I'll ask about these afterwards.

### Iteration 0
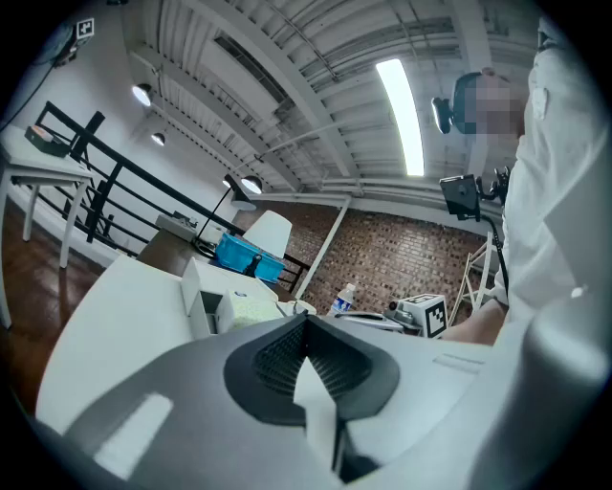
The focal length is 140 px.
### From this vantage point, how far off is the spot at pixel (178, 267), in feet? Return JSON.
{"value_ft": 1.3}

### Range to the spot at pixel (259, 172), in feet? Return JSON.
{"value_ft": 14.6}

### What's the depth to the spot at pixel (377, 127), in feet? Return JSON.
{"value_ft": 5.1}

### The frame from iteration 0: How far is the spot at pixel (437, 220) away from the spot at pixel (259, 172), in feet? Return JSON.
{"value_ft": 16.2}

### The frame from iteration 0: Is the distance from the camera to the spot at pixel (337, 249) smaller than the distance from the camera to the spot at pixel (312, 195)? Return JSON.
{"value": true}


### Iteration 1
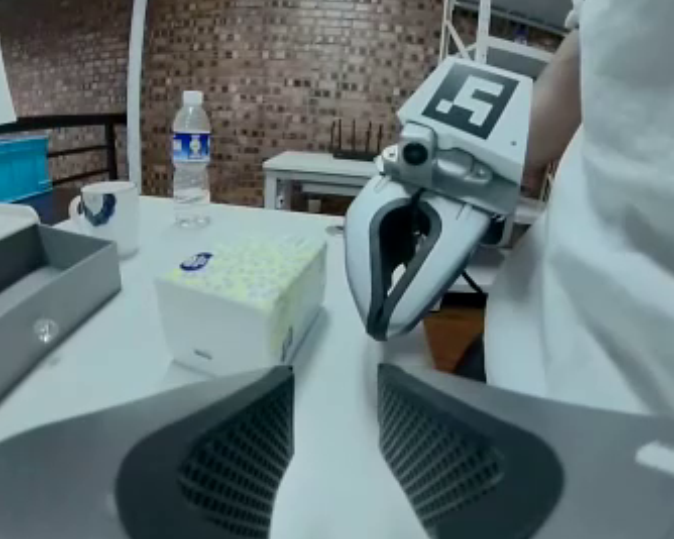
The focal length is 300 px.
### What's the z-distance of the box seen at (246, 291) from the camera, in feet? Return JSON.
{"value_ft": 0.6}

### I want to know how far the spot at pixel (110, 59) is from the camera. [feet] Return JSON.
{"value_ft": 5.6}

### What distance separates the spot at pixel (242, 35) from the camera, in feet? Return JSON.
{"value_ft": 5.4}

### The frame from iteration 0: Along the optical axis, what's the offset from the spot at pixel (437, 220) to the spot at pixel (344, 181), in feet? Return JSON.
{"value_ft": 3.1}

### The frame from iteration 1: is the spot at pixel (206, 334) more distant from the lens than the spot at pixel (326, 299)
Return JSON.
{"value": false}

